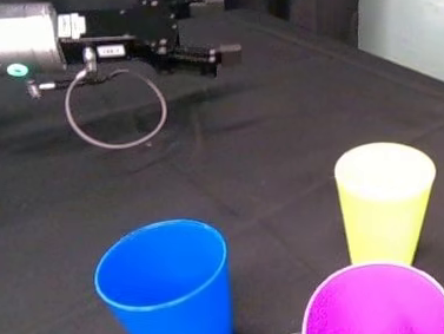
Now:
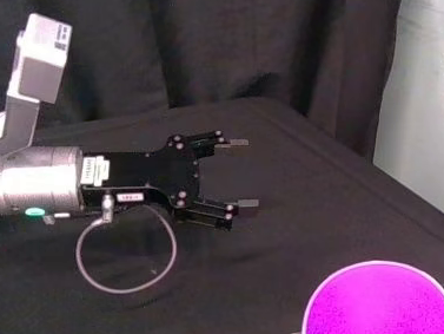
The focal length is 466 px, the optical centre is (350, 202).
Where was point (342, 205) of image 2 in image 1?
[328, 80]
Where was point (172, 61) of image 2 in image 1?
out of view
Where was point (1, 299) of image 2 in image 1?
[2, 178]
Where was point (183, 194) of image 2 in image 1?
[163, 41]
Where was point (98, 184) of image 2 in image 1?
[76, 37]
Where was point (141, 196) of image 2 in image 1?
[122, 49]
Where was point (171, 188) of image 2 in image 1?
[151, 36]
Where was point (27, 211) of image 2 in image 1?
[9, 69]
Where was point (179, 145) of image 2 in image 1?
[154, 3]
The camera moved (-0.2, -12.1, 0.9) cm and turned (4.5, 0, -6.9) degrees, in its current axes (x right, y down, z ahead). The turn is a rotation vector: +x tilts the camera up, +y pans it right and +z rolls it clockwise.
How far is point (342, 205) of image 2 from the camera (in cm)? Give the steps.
In image 1: (328, 80)
Lens distortion: small
With the camera's turn undone = (328, 80) rotated by (-4.5, 0, 6.9) degrees = (341, 117)
Shift in y = 117 - 205 = -88 px
Pixels from centre = 117 - 202 = -85 px
Depth = (focal length · move down - pixels from centre · move ahead) / shift = (466 · (-12.1) - (-85) · 0.9) / (-88) = (-5638.6 - (-76.5)) / (-88) = -5562.1 / (-88) = 63.2 cm
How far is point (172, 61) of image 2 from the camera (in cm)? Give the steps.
In image 1: out of view, so can't triangulate
Depth ≈ 81.1 cm
